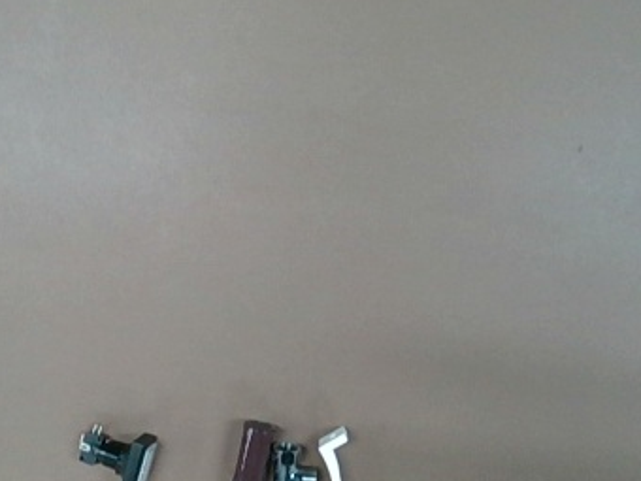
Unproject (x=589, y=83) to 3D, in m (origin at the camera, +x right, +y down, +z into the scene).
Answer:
(0.215, -0.125, 0.644)

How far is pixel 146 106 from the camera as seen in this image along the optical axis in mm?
617

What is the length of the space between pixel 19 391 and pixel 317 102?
0.360 m

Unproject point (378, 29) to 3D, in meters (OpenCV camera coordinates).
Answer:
(0.044, -0.171, 0.630)

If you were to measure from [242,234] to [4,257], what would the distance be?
0.209 metres

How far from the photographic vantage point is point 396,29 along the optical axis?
63.1 centimetres

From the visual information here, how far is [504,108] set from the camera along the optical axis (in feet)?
2.098

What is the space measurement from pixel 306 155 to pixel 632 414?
358mm

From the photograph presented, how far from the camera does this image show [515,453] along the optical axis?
0.648m

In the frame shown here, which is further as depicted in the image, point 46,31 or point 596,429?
point 596,429

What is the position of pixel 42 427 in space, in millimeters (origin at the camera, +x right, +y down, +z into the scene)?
(-249, 166, 616)

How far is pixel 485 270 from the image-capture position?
642 mm

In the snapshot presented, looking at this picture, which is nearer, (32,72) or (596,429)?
(32,72)

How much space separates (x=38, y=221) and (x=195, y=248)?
0.452 ft

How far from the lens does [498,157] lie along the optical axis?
0.640m

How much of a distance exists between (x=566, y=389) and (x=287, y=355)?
24.2cm

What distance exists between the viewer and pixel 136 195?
618 millimetres

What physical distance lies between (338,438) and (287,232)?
18.1cm

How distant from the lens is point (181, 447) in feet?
2.053

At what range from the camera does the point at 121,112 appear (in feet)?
2.018
